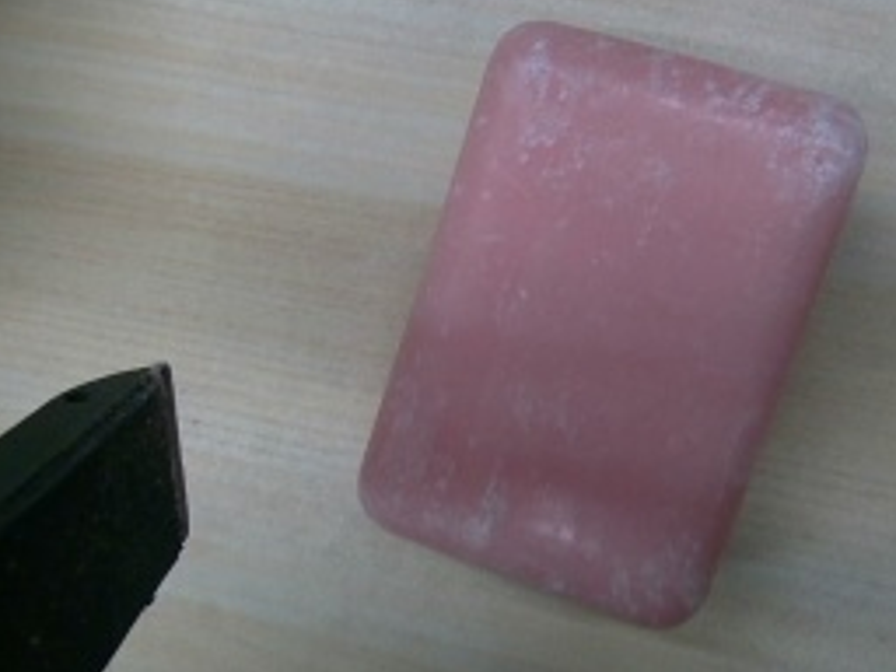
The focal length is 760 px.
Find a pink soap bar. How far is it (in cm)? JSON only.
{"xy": [614, 316], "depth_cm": 10.1}
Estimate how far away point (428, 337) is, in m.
0.11
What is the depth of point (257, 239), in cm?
14.1
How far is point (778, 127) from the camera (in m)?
0.10
